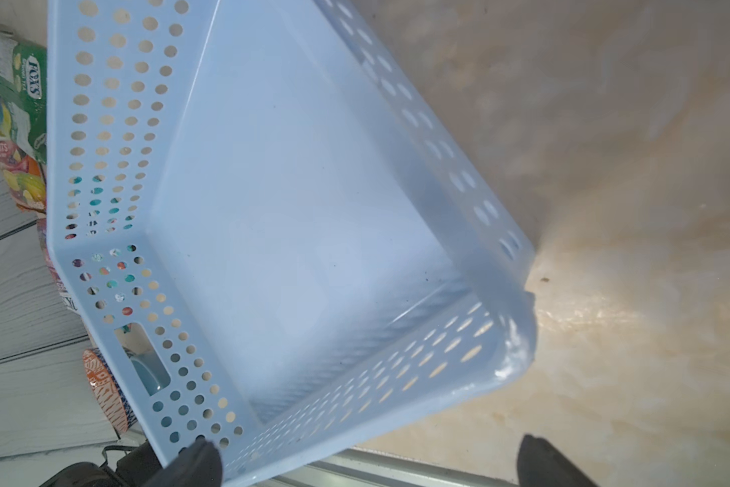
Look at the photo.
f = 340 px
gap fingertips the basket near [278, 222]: 17.8 cm.
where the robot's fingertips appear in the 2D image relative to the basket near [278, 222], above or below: Below.
